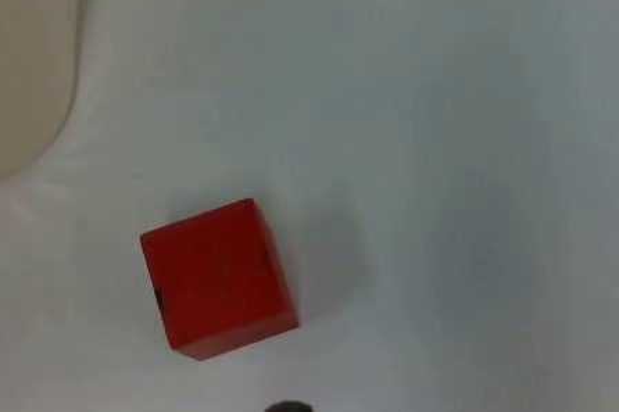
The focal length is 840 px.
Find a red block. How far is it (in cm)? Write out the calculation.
Pixel: (217, 275)
Endpoints: (158, 301), (277, 261)
Apparent span = √((277 − 158)² + (301 − 261)²) = 126 px
Actual span ≈ 5.0 cm
Depth = focal length × actual span / apparent span = 840 × 5.0 / 126 = 33.3 cm
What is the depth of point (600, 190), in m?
0.390
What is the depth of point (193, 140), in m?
0.407
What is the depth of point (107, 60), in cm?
42.0
